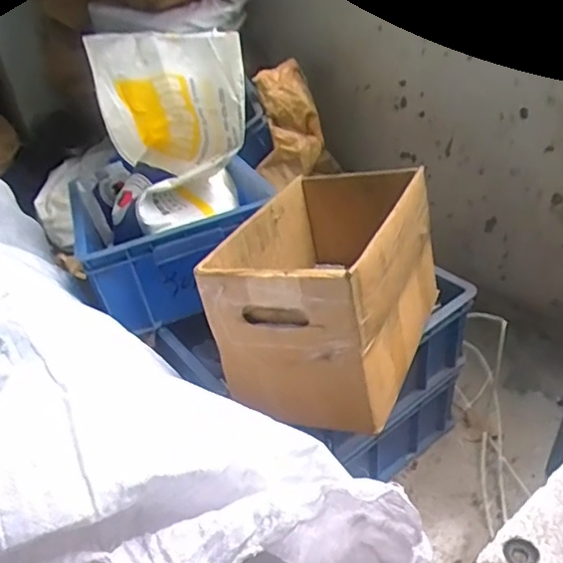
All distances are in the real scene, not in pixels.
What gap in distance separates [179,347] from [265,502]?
475 mm

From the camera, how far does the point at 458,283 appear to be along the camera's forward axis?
0.86 metres

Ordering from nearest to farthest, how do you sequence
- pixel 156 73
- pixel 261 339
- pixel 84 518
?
pixel 84 518, pixel 261 339, pixel 156 73

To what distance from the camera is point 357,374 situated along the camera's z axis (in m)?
0.60

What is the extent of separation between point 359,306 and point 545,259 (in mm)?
728

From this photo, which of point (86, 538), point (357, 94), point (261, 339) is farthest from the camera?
point (357, 94)

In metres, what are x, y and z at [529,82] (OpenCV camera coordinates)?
(0.428, -0.344, 1.008)

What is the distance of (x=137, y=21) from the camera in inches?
53.03

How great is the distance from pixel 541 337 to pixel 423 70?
59.0 cm

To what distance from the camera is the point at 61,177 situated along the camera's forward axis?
1458 millimetres

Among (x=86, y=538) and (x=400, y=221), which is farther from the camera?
(x=400, y=221)

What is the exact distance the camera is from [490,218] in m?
1.20

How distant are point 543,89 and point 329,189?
1.479ft

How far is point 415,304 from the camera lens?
0.74m

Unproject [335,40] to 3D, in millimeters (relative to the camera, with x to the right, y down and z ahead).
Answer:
(121, -537, 1300)

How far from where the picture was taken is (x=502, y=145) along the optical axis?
1115 mm

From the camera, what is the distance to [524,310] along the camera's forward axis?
1225 millimetres

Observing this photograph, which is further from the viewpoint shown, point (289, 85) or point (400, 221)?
point (289, 85)

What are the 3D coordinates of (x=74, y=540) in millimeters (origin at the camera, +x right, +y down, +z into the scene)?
(-146, 182, 410)

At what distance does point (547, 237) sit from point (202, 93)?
713 millimetres

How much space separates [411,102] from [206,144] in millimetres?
525

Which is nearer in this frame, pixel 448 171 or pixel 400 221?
pixel 400 221

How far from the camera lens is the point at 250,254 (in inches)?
29.20
